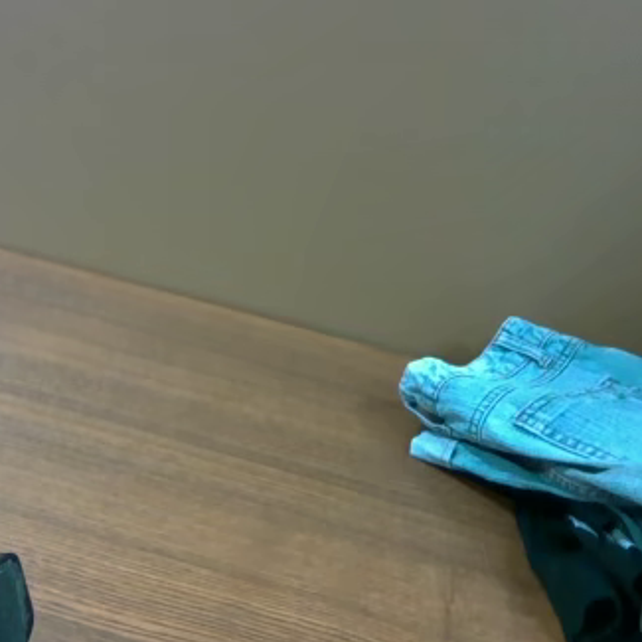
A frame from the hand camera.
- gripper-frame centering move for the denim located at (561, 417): 13.3 centimeters to the right / 13.6 centimeters down
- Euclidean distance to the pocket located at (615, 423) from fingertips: 34.8 centimeters
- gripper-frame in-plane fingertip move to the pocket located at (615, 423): 16.3 centimeters to the right / 13.5 centimeters down
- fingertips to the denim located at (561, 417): 34.3 centimeters
